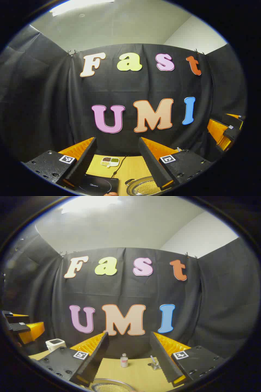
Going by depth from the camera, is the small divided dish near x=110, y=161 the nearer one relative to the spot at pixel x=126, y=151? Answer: Yes
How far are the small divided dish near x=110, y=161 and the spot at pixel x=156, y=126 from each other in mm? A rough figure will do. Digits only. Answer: 530
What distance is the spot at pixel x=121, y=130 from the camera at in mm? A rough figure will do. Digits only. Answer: 670
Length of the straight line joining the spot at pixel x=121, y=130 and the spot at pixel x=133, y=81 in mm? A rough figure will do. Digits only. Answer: 462
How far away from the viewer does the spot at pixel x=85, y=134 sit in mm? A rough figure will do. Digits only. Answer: 681
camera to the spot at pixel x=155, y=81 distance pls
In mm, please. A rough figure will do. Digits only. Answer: 659
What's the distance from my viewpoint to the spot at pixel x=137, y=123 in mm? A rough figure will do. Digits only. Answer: 665
